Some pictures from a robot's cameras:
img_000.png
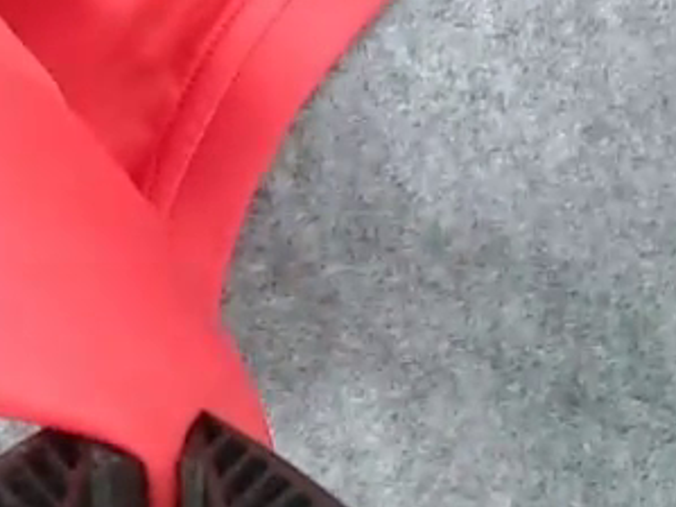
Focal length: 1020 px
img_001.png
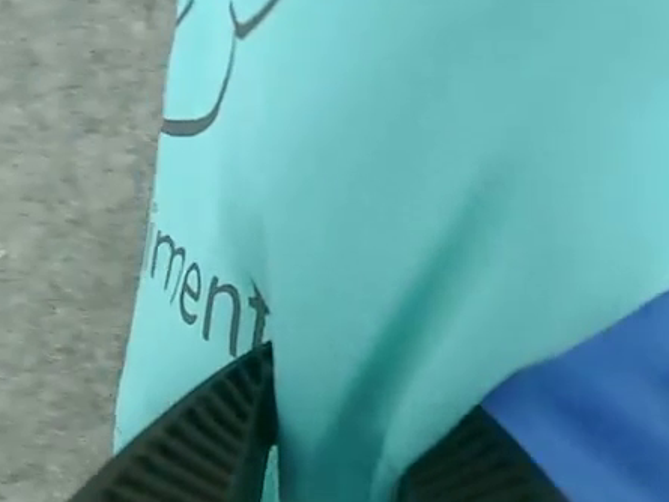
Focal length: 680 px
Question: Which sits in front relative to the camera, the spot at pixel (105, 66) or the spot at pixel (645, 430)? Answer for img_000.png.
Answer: the spot at pixel (105, 66)

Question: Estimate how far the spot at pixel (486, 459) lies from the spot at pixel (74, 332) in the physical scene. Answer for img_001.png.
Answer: 171 mm

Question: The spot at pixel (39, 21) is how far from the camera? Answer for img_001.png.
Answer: 223 mm

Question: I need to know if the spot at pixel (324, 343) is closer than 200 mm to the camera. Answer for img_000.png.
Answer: no

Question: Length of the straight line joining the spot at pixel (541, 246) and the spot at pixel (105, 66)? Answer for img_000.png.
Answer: 129 mm

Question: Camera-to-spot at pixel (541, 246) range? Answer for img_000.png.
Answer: 283 mm

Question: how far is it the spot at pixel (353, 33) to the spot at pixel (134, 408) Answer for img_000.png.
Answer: 147 mm

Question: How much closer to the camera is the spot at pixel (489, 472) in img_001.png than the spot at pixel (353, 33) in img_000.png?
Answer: 157 mm

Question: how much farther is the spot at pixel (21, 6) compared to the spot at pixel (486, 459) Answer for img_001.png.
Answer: 125 mm

